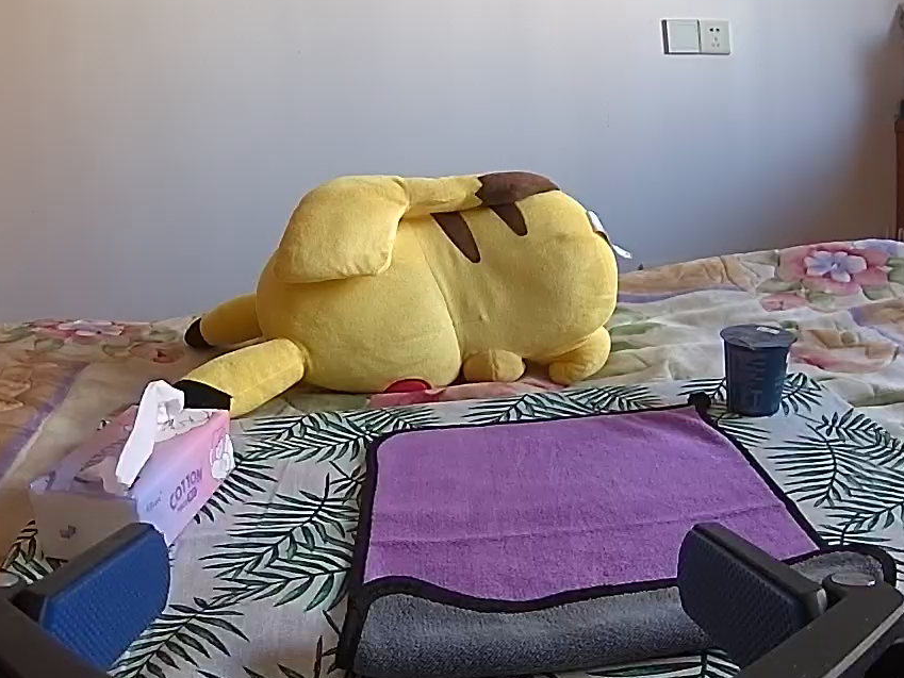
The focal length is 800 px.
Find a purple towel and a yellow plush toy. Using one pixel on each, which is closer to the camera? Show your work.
Purple towel: pixel (559, 493), depth ≈ 52.6 cm
Yellow plush toy: pixel (422, 291), depth ≈ 79.0 cm
Compare the depths: 52.6 < 79.0
Closer: purple towel
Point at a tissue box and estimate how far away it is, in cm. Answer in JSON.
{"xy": [146, 481], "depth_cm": 46.8}
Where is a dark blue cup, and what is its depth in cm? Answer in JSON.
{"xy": [753, 367], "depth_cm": 62.1}
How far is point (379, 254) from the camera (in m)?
0.77
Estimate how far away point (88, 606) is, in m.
0.11
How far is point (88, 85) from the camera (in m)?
1.67
